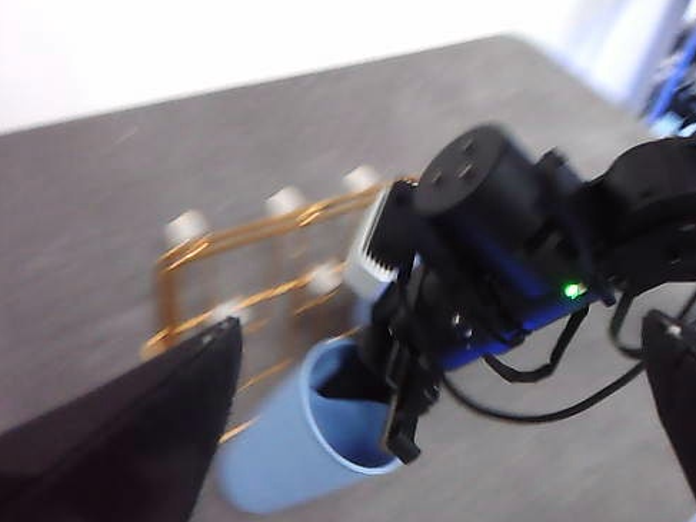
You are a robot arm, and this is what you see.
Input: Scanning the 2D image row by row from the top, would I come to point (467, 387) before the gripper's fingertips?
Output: No
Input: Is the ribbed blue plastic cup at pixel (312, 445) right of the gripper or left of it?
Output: Left
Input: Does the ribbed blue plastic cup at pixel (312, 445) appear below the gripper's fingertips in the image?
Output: Yes
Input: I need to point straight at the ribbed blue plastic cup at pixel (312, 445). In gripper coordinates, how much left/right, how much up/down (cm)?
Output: Left by 7.9 cm, down by 20.5 cm
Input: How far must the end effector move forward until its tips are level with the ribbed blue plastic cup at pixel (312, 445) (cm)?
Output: 20.5 cm
